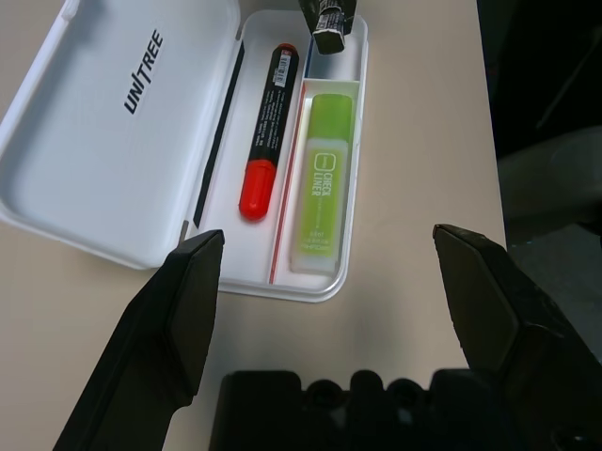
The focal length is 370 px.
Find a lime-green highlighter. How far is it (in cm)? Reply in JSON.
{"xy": [323, 194], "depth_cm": 20.1}
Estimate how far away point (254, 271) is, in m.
0.195
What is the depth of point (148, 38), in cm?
19.3
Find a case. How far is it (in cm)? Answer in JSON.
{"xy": [126, 129], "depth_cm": 17.8}
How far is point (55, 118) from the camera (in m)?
0.149
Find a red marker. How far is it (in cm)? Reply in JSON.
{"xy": [260, 176], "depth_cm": 20.5}
